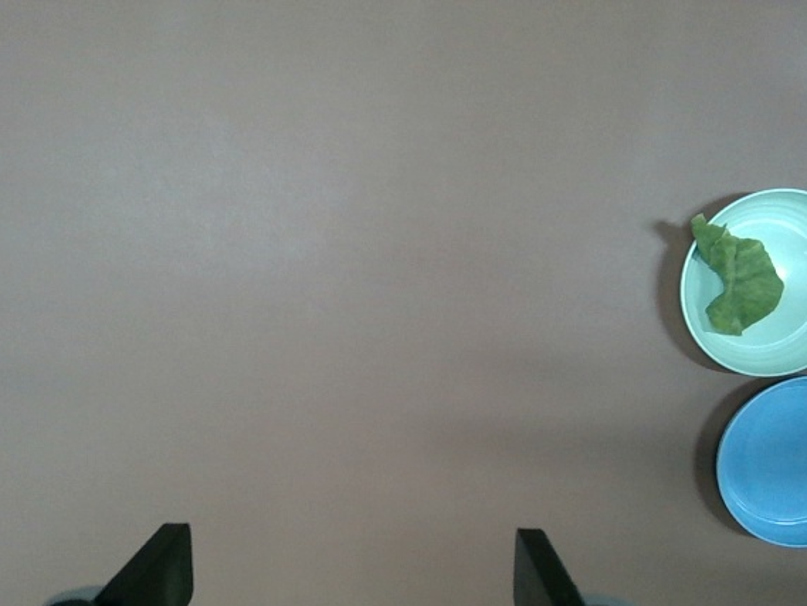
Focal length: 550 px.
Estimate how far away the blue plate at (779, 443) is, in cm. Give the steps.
Actual size ≈ 18.3 cm
Edges: (777, 385), (777, 544)
Size in pixels = 544 − 385 = 159 px
Distance from the camera = focal length × actual size / size in pixels = 550 × 18.3 / 159 = 63.3 cm
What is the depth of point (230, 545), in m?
0.645
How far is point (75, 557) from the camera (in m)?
0.648
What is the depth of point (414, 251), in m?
0.602
